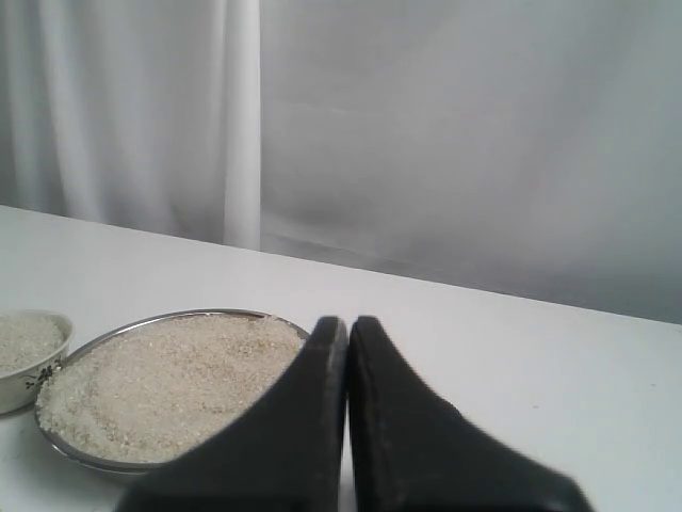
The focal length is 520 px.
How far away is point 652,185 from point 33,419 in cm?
73.6

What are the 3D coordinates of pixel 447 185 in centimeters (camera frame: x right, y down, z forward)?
(16.4, -7.8, 80.8)

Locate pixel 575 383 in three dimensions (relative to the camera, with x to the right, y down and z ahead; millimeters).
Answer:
(228, 143, 512)

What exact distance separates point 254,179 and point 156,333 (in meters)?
0.42

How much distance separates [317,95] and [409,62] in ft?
0.53

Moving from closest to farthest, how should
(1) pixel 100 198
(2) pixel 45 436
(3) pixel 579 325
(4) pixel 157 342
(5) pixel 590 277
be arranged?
(2) pixel 45 436, (4) pixel 157 342, (3) pixel 579 325, (5) pixel 590 277, (1) pixel 100 198

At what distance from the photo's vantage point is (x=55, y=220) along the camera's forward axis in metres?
0.95

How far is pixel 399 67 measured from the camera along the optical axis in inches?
30.73

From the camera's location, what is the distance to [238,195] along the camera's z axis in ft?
2.93

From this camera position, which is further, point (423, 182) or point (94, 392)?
point (423, 182)

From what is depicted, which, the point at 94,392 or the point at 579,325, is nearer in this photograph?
the point at 94,392

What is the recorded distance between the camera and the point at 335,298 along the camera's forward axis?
67.6cm

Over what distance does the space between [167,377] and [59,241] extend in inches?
20.27

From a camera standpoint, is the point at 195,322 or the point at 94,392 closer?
the point at 94,392

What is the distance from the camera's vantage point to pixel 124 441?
38.1cm

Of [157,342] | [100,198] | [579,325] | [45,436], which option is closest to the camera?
[45,436]

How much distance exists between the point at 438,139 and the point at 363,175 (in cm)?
13.9

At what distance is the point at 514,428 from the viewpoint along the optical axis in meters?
0.45

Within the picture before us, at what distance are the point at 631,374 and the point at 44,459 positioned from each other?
0.53 metres

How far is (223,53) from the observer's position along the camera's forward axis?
0.85 metres

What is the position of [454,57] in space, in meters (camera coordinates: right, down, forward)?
(0.161, -0.252, 0.746)

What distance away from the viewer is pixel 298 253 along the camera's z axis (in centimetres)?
97.3

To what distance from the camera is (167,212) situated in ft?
3.33
